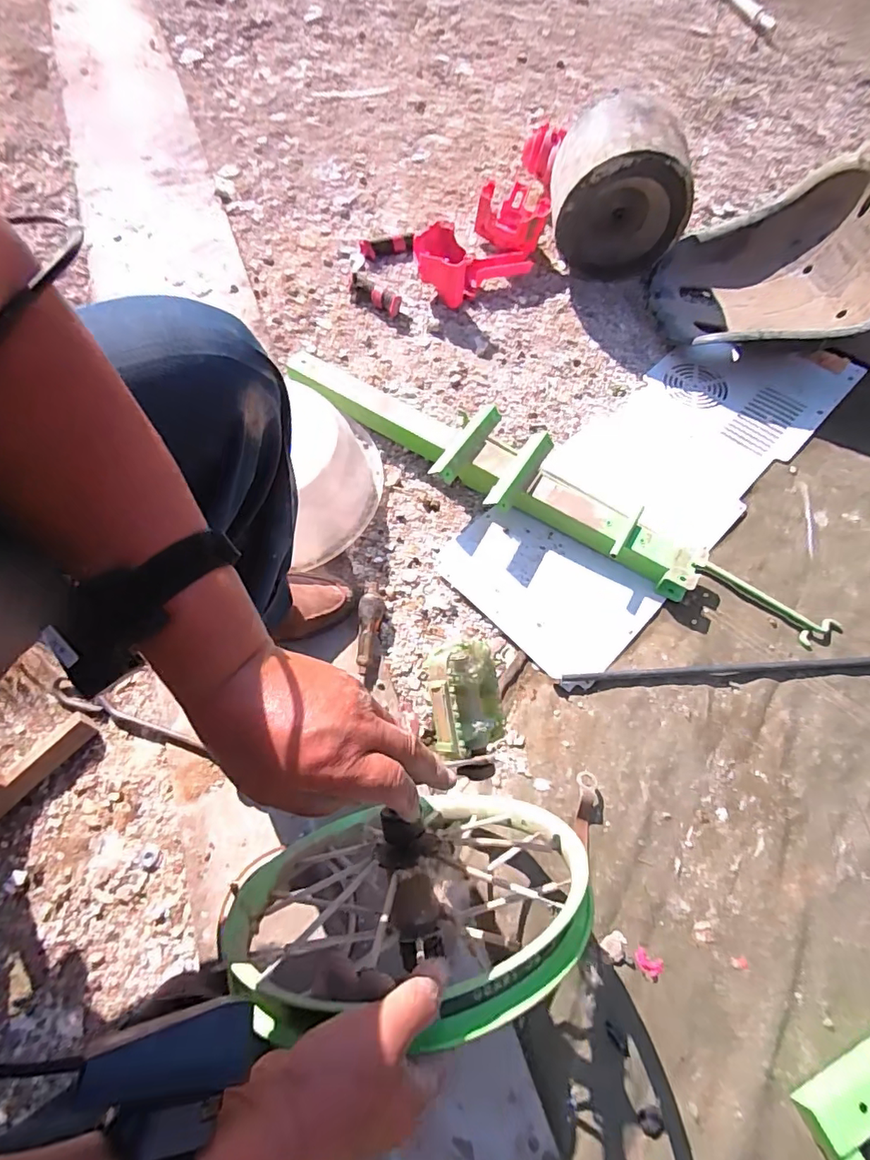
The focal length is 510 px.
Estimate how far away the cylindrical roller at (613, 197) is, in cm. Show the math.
Endpoints: (621, 92), (621, 280)
Actual size ≈ 34.8 cm
Size in the image = 280 - 92 = 188 px
Depth = focal length × actual size / size in the image = 510 × 34.8 / 188 = 94.4 cm
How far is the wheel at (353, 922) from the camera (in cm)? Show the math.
Endpoints: (218, 959), (591, 887)
Actual size ≈ 35.3 cm
Size in the image = √((591 - 218)² + (959 - 887)²) = 380 px
Depth = focal length × actual size / size in the image = 510 × 35.3 / 380 = 47.4 cm
